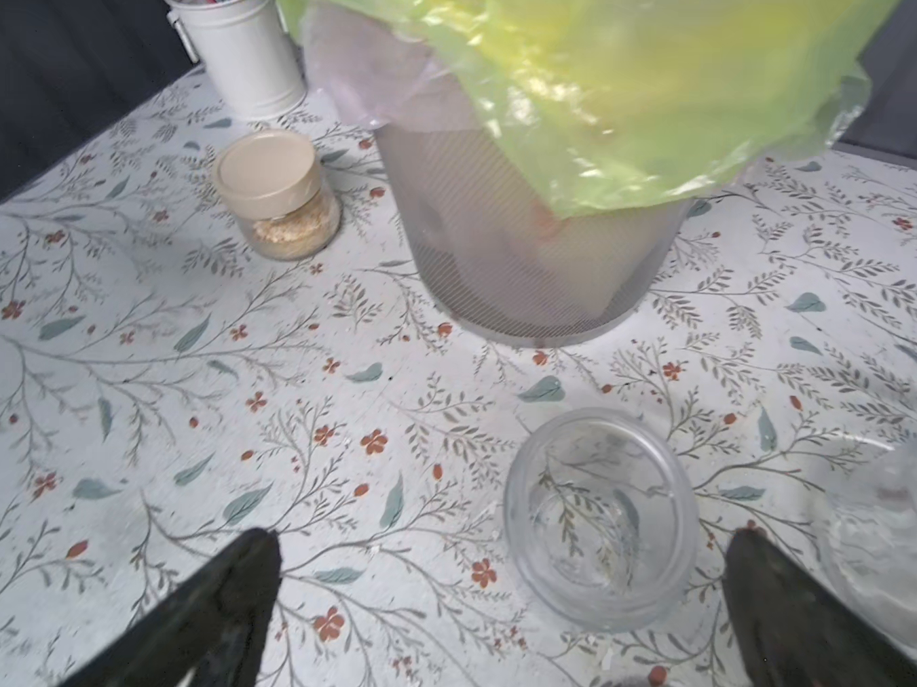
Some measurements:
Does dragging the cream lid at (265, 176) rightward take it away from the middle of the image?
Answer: no
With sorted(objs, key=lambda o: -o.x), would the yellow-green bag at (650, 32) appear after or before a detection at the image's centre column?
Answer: before
